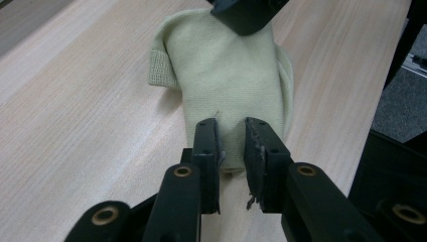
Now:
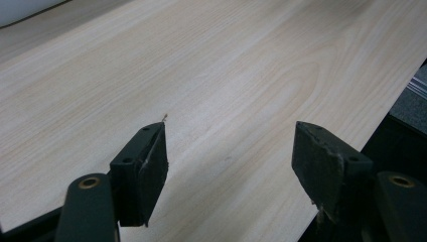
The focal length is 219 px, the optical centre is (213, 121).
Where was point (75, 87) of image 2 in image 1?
out of view
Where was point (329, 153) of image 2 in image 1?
on the gripper
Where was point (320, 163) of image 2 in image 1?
on the gripper
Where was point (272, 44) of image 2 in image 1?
[152, 170]
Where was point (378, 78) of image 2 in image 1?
hidden
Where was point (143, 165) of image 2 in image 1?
on the gripper
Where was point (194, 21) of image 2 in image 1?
[21, 162]
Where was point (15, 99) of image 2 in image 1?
out of view
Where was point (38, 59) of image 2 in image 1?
out of view
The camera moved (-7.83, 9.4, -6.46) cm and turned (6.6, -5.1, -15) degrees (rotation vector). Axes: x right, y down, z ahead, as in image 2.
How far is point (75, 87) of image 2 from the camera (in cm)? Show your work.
Match in image 1: out of view, so can't triangulate
Depth: about 14.9 cm
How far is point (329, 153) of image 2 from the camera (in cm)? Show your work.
Match in image 1: it moves with the camera, so can't triangulate
Depth: about 6.8 cm
